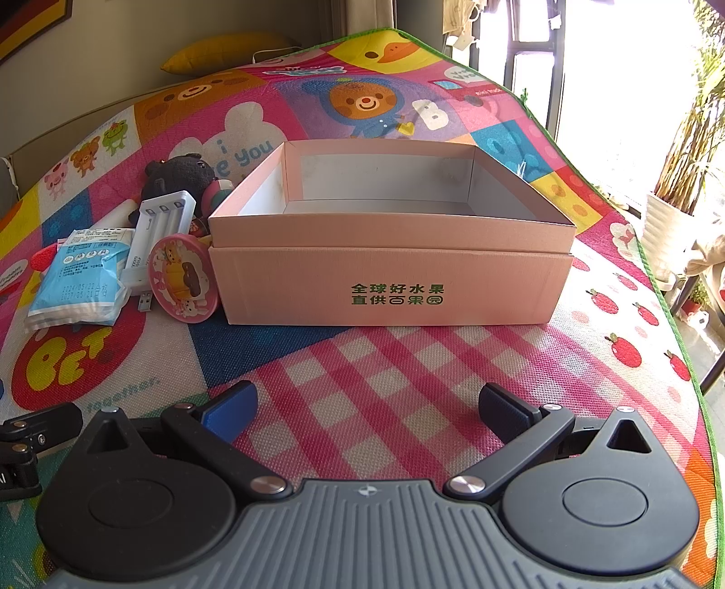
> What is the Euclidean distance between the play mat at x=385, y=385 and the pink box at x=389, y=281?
Estimated: 2.0 inches.
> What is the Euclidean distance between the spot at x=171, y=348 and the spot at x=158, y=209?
Estimated: 4.6 inches.
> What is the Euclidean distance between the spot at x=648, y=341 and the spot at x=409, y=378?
Estimated: 7.4 inches.
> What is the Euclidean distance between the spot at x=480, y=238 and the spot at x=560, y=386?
Estimated: 3.4 inches.
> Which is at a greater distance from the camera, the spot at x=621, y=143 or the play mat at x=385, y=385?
It's the spot at x=621, y=143.
